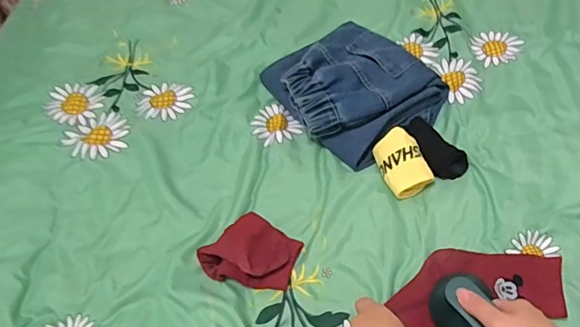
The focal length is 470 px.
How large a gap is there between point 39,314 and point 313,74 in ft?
1.56

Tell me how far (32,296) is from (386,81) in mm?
555

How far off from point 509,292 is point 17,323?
0.59 m

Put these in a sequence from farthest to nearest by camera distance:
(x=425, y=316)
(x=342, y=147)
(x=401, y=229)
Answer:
(x=342, y=147) > (x=401, y=229) > (x=425, y=316)

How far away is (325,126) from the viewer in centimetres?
67.8

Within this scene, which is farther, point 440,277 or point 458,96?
point 458,96

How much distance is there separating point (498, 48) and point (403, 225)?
38.4cm

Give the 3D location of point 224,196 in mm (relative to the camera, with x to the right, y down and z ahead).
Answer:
(-87, 46, 681)

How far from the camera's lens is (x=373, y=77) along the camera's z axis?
0.72 m

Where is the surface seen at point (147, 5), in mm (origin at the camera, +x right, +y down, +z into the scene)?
(-289, -330, 1019)

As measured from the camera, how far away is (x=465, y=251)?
0.56 m

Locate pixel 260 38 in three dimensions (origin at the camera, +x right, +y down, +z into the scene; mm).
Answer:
(-49, -233, 876)

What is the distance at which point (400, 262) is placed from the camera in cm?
57.2

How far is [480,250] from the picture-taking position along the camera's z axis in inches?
22.39

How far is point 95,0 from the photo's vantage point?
104.6cm

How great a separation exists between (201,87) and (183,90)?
0.03 meters

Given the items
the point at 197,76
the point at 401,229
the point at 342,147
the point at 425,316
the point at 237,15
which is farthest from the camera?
the point at 237,15

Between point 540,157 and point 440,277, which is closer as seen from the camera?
point 440,277

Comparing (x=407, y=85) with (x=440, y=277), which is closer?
(x=440, y=277)

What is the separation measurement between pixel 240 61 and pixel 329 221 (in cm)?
36.5

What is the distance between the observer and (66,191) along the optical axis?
729 millimetres

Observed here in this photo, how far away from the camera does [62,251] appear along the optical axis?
2.200ft

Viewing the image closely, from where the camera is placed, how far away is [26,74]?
93.0cm
